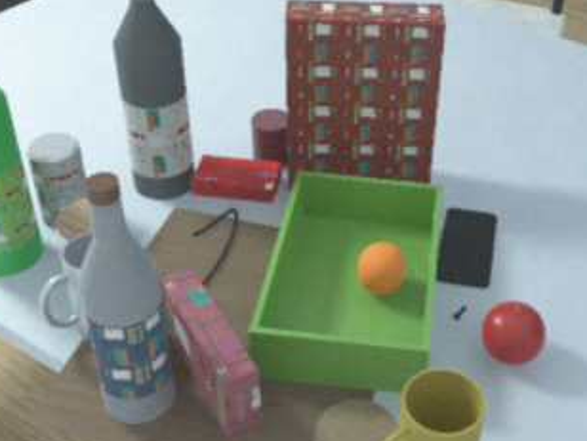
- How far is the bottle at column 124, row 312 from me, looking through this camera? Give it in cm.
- 88.3 cm
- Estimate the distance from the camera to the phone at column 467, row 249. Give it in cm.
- 118.3 cm
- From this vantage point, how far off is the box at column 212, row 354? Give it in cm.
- 94.3 cm
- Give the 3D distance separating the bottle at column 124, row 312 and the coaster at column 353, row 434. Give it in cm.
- 28.1 cm
